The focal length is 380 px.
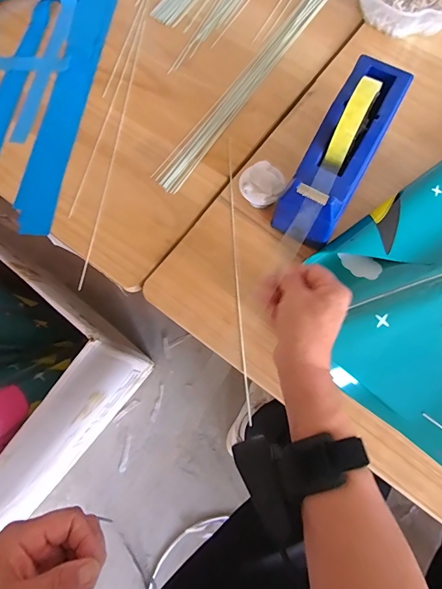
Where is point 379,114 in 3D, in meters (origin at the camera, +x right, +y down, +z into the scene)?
(0.168, -0.191, 0.386)

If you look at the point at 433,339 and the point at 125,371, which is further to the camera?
the point at 125,371

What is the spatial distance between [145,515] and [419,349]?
2.423 ft

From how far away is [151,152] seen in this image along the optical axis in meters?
0.503

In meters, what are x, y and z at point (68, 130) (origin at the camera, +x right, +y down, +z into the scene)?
(-0.210, -0.227, 0.519)

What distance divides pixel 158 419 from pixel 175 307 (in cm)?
55.6

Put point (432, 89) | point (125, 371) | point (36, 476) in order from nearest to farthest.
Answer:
point (432, 89) < point (36, 476) < point (125, 371)

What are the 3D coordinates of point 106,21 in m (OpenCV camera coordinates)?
(-0.177, -0.425, 0.571)

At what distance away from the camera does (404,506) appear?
85.0 centimetres

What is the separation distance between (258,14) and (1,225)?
90.8 cm

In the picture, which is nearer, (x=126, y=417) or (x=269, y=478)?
(x=269, y=478)

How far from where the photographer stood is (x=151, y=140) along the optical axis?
0.510 meters

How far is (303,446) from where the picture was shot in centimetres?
28.3

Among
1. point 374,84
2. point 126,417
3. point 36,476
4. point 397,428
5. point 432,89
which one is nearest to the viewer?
point 374,84

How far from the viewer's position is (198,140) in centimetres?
50.2

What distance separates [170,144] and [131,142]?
0.180ft

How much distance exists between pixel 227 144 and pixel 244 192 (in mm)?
98

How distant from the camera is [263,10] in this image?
1.841ft

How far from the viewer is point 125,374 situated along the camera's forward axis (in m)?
0.783

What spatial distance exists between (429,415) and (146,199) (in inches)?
16.21

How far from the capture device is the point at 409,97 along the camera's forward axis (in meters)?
0.509

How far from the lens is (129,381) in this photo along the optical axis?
2.794ft

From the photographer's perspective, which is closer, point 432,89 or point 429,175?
point 429,175
